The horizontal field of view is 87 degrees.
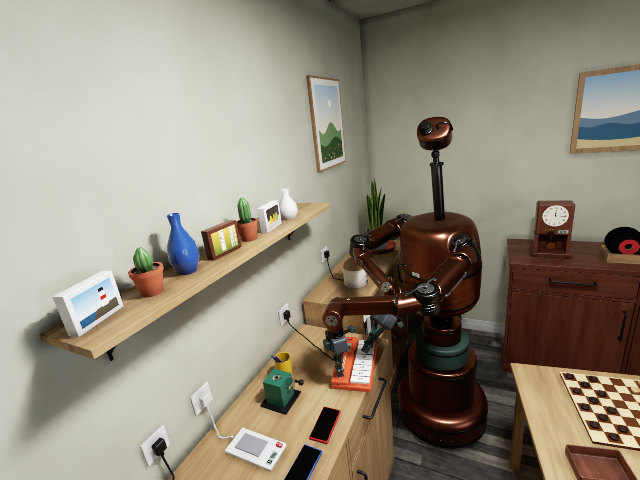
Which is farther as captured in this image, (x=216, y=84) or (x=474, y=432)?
(x=474, y=432)

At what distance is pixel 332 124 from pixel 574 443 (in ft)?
6.225

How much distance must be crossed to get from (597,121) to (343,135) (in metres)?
1.565

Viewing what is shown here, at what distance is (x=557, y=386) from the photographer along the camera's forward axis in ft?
4.838

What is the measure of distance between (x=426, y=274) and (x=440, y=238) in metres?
0.194

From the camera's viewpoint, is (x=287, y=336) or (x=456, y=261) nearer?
(x=456, y=261)

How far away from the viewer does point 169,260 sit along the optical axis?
3.243 feet

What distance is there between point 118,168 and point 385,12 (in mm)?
2263

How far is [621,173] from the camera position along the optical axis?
213.4 centimetres

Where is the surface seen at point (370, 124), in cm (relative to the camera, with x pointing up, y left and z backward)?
(92.3, -40.4, -269.9)

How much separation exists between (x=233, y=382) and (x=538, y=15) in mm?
2656

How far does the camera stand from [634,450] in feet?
3.868

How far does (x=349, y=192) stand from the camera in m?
2.457

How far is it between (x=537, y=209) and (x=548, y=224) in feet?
0.372

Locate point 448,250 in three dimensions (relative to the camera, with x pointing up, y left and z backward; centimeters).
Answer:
(-4.8, -58.7, -154.4)

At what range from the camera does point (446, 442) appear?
1885 mm

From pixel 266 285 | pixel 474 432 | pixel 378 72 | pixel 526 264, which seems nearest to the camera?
pixel 266 285

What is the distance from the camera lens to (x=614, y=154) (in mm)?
2117

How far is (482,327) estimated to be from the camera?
112.78 inches

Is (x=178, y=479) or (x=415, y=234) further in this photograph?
(x=415, y=234)

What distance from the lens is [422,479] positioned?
177.7 centimetres

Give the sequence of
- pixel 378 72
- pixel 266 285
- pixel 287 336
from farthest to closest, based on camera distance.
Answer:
pixel 378 72, pixel 287 336, pixel 266 285

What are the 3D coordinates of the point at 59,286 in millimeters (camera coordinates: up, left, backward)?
(-111, 622, -806)
